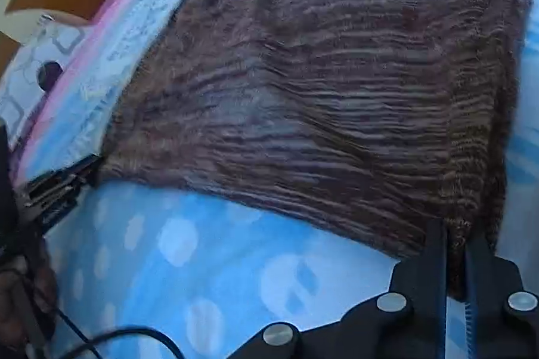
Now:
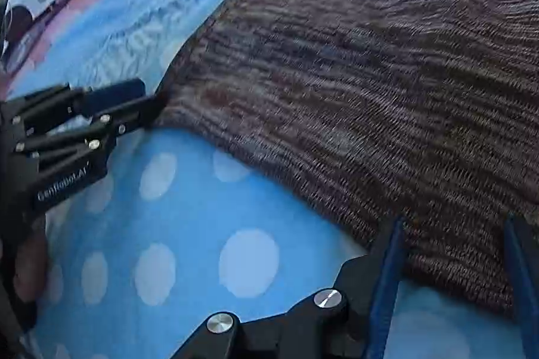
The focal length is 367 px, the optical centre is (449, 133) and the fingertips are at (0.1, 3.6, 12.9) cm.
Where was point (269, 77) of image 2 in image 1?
[143, 132]
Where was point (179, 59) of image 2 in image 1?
[103, 141]
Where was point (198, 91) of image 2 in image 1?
[116, 155]
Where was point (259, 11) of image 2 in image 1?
[136, 94]
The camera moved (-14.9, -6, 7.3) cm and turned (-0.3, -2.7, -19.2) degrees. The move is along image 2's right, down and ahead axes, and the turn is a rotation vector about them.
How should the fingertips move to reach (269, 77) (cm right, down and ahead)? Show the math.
In image 1: (143, 132)
Lens distortion: too large to triangulate
Depth ≈ 17.8 cm
Right of the camera ≈ -9.7 cm
Down from the camera ≈ -3.0 cm
From the fingertips = (right, down, depth) - fingertips = (-9.7, -3.0, 17.8) - (0.1, 3.6, 12.9) = (-9.8, -6.6, 4.9) cm
Between the fingers? no
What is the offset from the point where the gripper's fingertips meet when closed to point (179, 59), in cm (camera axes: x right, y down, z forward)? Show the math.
In image 1: (103, 141)
Lens distortion: too large to triangulate
Depth ≈ 19.1 cm
Right of the camera ≈ -17.9 cm
Down from the camera ≈ -4.9 cm
From the fingertips = (right, down, depth) - fingertips = (-17.9, -4.9, 19.1) - (0.1, 3.6, 12.9) = (-18.0, -8.5, 6.2) cm
Between the fingers? no
